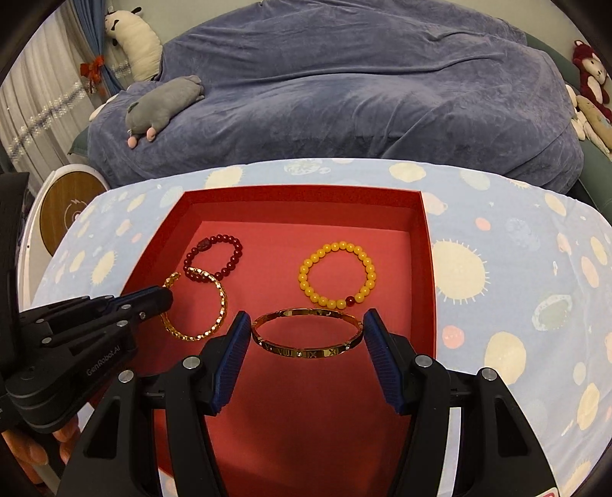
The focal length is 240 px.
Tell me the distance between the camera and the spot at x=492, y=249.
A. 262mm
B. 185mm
B
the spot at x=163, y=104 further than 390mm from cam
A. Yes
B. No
A
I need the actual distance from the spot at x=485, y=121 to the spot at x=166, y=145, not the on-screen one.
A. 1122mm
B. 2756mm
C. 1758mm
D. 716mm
A
